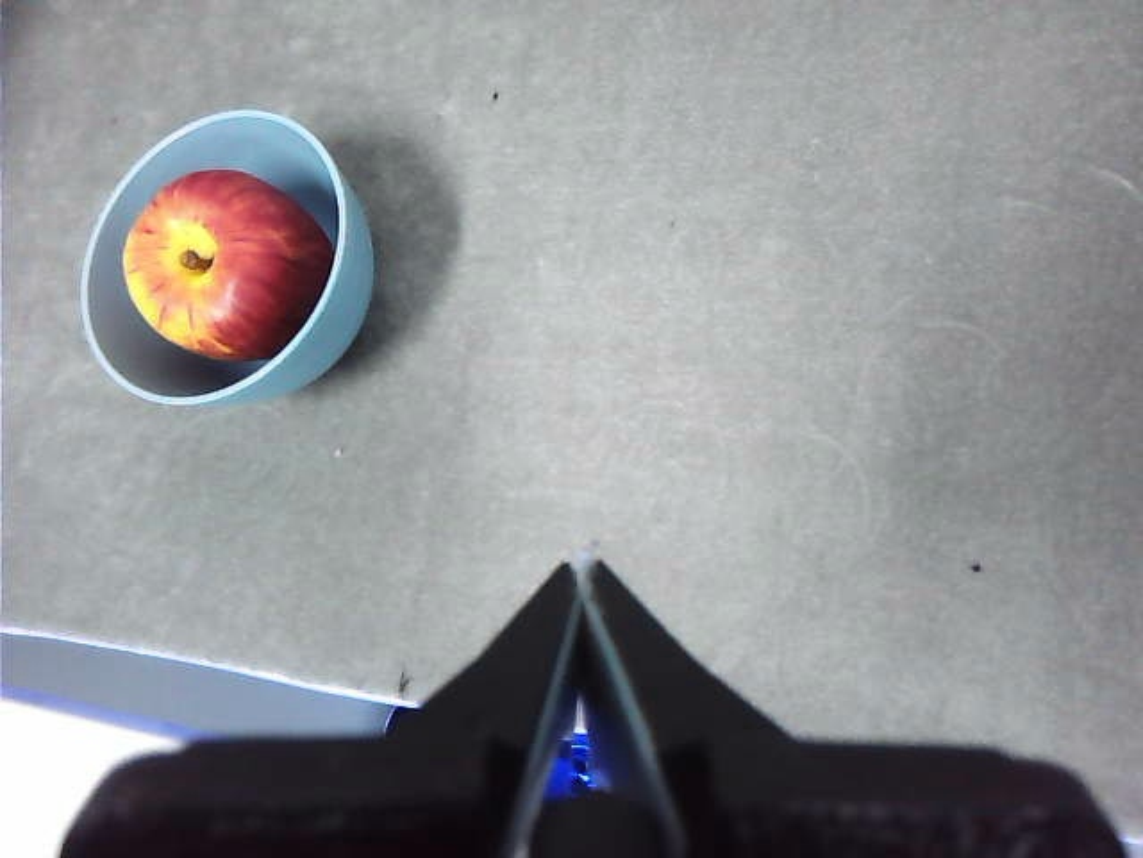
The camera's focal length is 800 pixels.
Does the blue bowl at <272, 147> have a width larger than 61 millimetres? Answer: yes
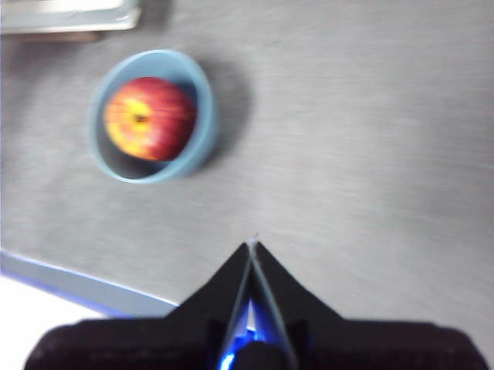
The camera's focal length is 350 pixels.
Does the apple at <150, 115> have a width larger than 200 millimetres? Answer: no
